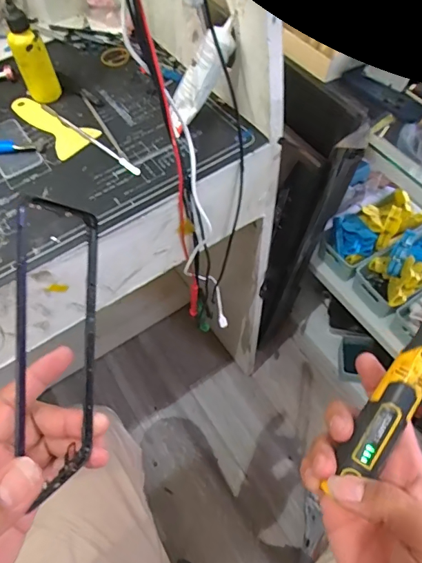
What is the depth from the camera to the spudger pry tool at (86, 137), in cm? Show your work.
Edges: (44, 105), (140, 174)
Real size across the line of sight ≈ 13.3 cm
Apparent size = √((140 - 44)² + (174 - 105)²) = 118 px
Focal length ≈ 440 px
Distance from the camera = focal length × real size / apparent size = 440 × 13.3 / 118 = 49.6 cm
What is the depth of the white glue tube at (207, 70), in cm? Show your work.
Edges: (232, 17), (173, 130)
Real size across the line of sight ≈ 13.2 cm
Apparent size = √((232 - 173)² + (130 - 17)²) = 127 px
Distance from the camera = focal length × real size / apparent size = 440 × 13.2 / 127 = 45.7 cm
